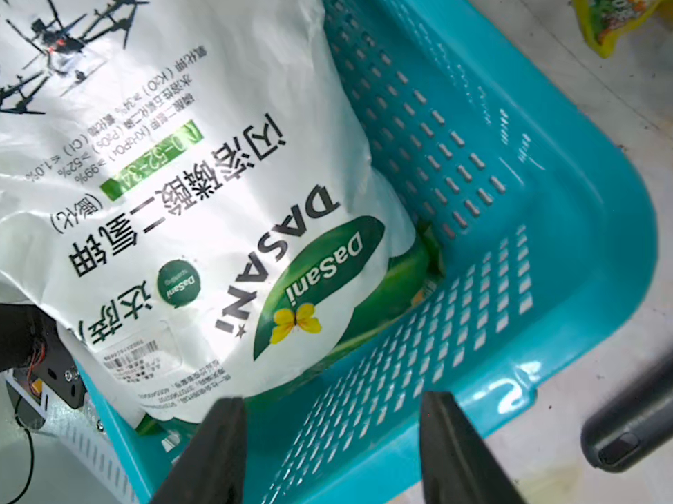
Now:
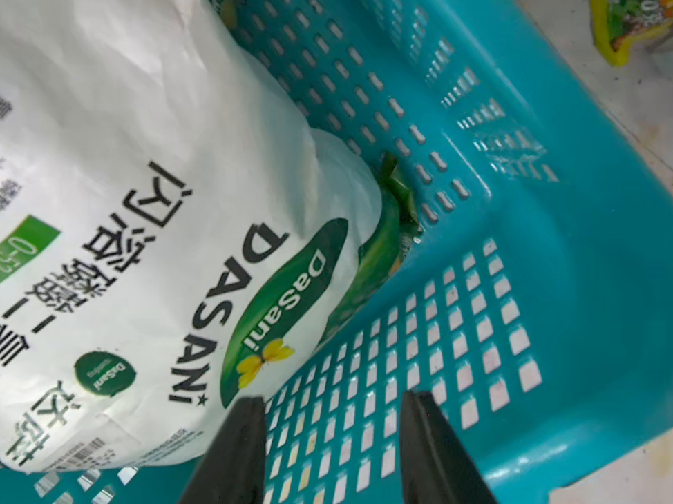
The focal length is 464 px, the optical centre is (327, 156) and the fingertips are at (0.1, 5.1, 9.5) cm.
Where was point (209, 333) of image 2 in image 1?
[265, 260]
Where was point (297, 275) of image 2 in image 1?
[338, 245]
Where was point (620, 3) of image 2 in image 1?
[596, 4]
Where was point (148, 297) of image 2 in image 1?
[235, 212]
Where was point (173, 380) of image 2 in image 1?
[226, 302]
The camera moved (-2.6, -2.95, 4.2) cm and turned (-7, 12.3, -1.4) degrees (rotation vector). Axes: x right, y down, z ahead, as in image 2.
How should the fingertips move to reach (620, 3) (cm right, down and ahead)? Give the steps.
Match in image 1: (596, 4)
Lens distortion: small
With the camera's turn undone = (596, 4) rotated by (7, -12.3, 1.4) degrees = (489, -38)
Parallax in x = 489 − 620 = -131 px
Pixels from centre = 489 − 327 = 162 px
Depth = (focal length × move right − pixels from centre × move ahead) ÷ parallax = (464 × (-2.6) − 162 × 4.2) ÷ (-131) = (-1206.4 − 680.4) ÷ (-131) = -1886.8 ÷ (-131) = 14.4 cm
Right of the camera ≈ 9.1 cm
Down from the camera ≈ -4.4 cm
From the fingertips = (right, down, depth) − fingertips = (9.1, -4.4, 14.4) − (0.1, 5.1, 9.5) = (9.0, -9.5, 4.9) cm
Between the fingers? no
